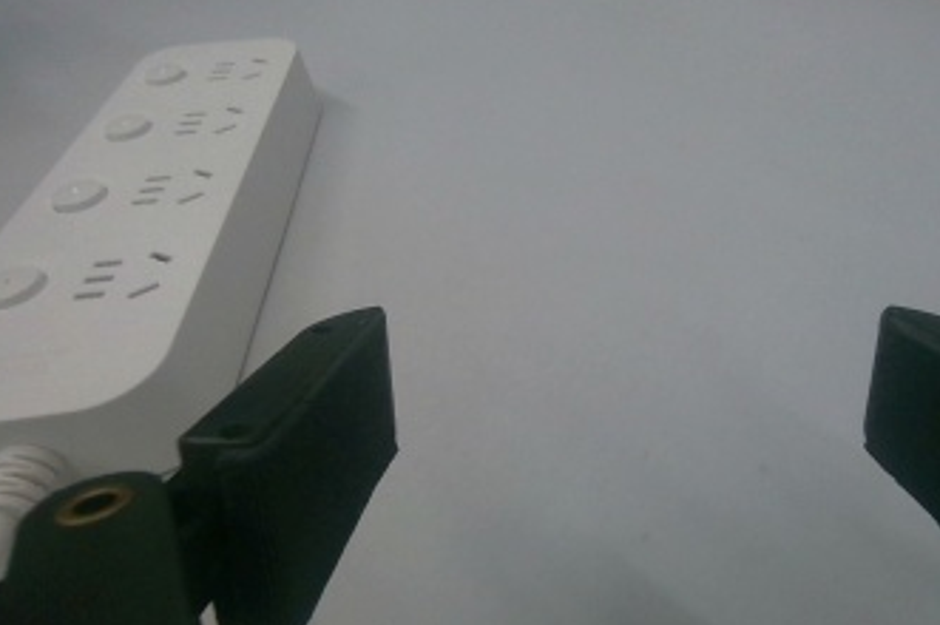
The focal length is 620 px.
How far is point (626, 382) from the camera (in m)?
0.18
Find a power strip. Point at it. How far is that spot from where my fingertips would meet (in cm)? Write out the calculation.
Where the fingertips would meet: at (613, 336), depth: about 11.2 cm
Power strip: at (115, 282), depth: about 17.1 cm
Forward = object depth - fingertip depth = 17.1 - 11.2 = 5.9 cm
Right of the fingertips: about -13.4 cm
Down from the fingertips: about -1.2 cm
Straight-line distance = sqrt(forward^2 + right^2 + down^2) = sqrt(5.9^2 + (-13.4)^2 + (-1.2)^2) = 14.7 cm
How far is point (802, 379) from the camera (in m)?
0.18
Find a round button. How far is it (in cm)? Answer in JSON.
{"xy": [9, 288], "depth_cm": 16.7}
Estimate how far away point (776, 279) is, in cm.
21.0
